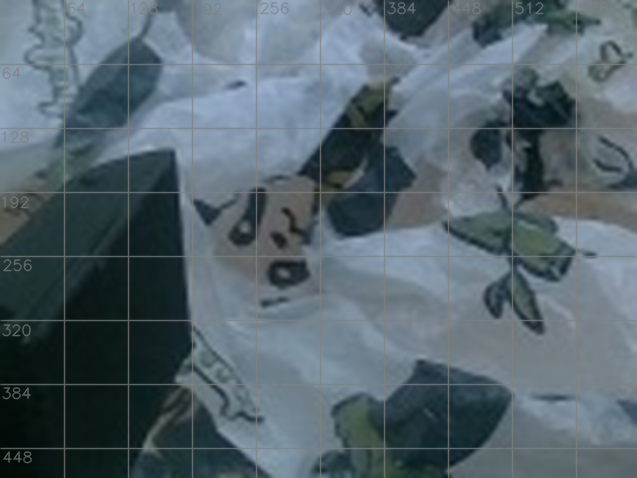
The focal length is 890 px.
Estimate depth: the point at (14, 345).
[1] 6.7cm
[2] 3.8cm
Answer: 1
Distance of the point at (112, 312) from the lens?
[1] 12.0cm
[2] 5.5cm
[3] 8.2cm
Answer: 3
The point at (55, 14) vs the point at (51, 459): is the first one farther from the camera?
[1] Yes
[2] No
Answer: 1
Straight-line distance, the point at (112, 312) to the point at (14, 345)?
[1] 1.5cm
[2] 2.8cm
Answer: 1
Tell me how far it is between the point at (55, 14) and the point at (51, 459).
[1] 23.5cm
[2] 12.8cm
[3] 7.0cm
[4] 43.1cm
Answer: 2
